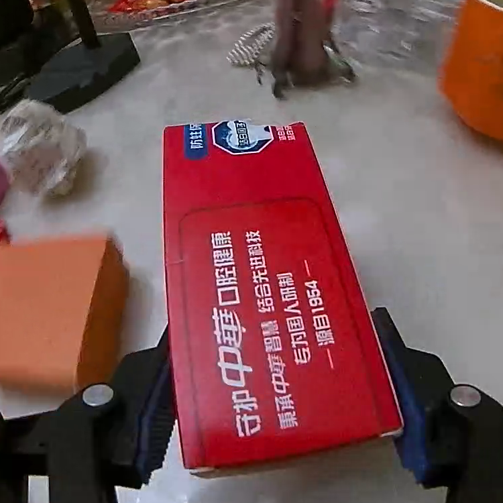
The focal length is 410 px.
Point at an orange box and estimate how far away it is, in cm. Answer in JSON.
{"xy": [40, 307], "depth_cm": 14.1}
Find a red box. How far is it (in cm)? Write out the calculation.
Pixel: (267, 296)
Edge pixels: (166, 302), (357, 277)
Size in the image = sqrt((357 - 166)^2 + (302 - 277)^2) = 193 px
Real size: about 4.7 cm
Distance from the camera = focal length * real size / size in the image = 410 * 4.7 / 193 = 10.0 cm
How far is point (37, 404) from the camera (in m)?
0.14
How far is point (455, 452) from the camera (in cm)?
6.4
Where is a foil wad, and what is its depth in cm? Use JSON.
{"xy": [43, 148], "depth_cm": 20.2}
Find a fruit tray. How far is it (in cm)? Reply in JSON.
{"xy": [202, 1], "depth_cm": 35.5}
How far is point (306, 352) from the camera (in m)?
0.09
